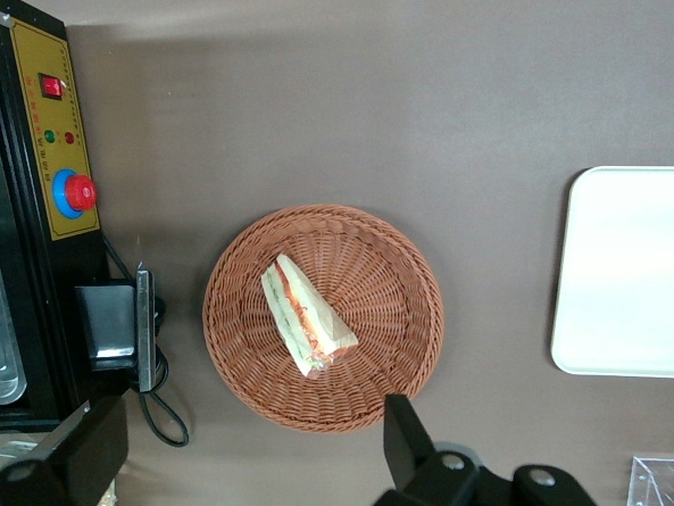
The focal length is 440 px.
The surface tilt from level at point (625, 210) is 1 deg.
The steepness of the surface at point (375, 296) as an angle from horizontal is 4 deg.
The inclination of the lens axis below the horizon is 78 deg.
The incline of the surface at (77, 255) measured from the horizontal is 89 deg.
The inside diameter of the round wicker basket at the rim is 27.4 centimetres.
